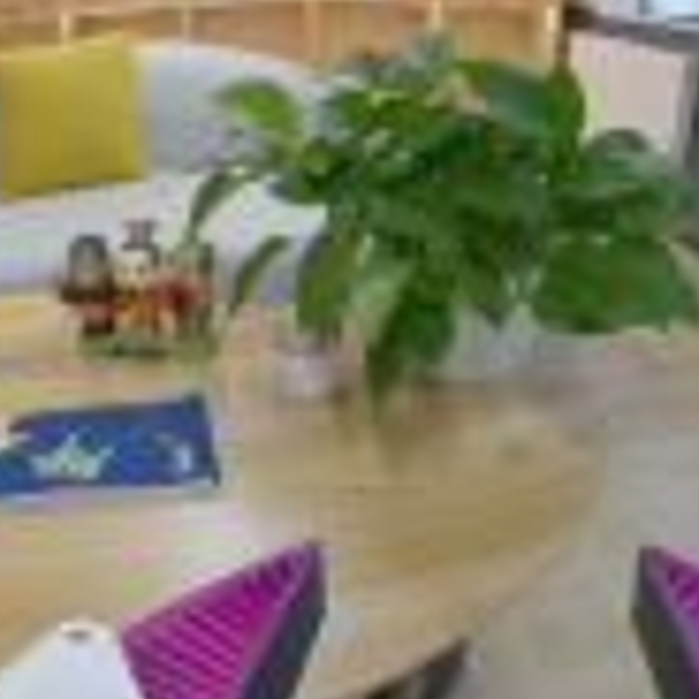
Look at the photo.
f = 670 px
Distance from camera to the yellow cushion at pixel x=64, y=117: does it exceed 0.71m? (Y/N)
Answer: Y
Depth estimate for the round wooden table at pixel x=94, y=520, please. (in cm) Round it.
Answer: About 50cm from the camera.
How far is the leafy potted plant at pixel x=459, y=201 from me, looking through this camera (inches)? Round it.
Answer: Looks like 19in.
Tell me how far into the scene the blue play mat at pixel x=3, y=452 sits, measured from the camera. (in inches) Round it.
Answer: Depth: 22in.
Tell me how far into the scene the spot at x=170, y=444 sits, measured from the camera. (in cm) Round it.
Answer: That's 59cm.
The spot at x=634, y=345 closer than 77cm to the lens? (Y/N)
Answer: N
